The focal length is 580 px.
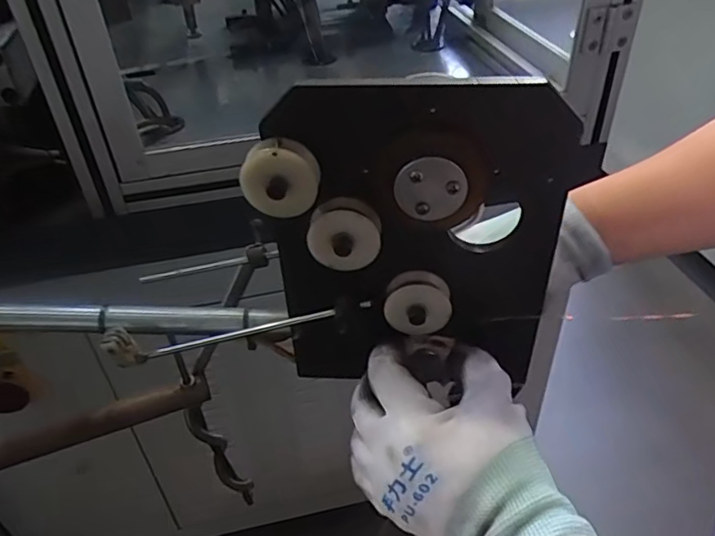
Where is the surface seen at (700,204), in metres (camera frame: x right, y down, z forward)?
(0.212, -0.039, 0.359)

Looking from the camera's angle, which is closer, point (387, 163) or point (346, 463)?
point (387, 163)

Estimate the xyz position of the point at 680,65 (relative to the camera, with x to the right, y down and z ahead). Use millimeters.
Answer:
(828, -519, 1493)

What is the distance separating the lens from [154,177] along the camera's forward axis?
653 mm

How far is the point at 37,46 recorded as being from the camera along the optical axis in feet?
1.838

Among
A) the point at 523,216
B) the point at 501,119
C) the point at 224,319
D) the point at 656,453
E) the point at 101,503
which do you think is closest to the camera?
the point at 501,119

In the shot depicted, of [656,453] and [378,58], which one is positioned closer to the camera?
[378,58]

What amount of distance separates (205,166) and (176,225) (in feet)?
0.283

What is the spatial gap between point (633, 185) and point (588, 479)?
1286mm

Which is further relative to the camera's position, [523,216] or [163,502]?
[163,502]

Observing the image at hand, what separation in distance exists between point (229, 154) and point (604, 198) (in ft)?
1.377

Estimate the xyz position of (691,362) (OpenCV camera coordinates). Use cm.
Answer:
(84.0, 23.7, 146.1)

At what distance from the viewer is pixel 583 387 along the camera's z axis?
1.452 meters

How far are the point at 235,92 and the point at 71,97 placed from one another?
578 mm

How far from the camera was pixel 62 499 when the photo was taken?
2.956ft

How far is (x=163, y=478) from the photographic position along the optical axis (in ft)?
3.059

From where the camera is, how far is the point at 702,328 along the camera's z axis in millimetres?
1470

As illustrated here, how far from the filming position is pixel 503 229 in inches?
12.66

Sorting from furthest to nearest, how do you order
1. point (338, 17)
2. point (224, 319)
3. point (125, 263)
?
point (338, 17) > point (125, 263) > point (224, 319)

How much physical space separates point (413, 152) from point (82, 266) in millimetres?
543

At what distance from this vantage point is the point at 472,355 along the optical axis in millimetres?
346

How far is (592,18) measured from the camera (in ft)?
2.099

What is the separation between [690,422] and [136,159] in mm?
1451
